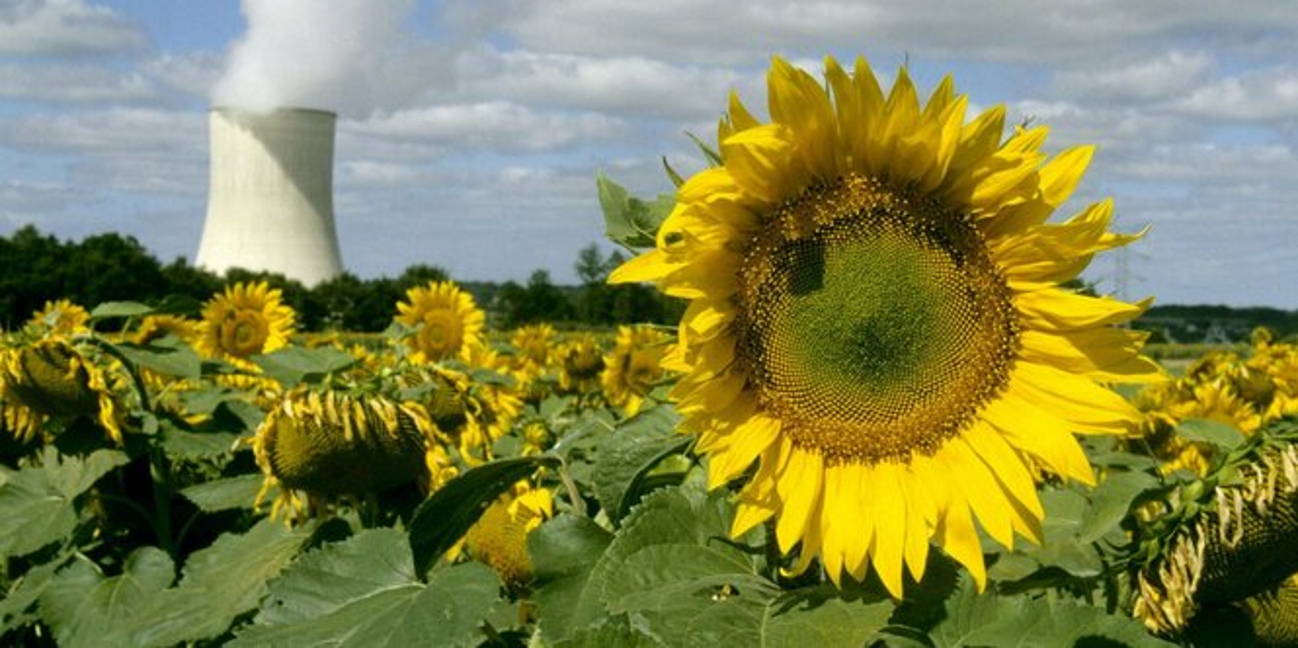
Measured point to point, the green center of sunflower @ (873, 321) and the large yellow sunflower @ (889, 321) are 0.8cm apart.
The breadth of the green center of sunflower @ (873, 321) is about 14.5cm.
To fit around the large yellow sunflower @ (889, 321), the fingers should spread 29.7cm.
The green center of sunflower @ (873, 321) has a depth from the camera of 116.7cm.
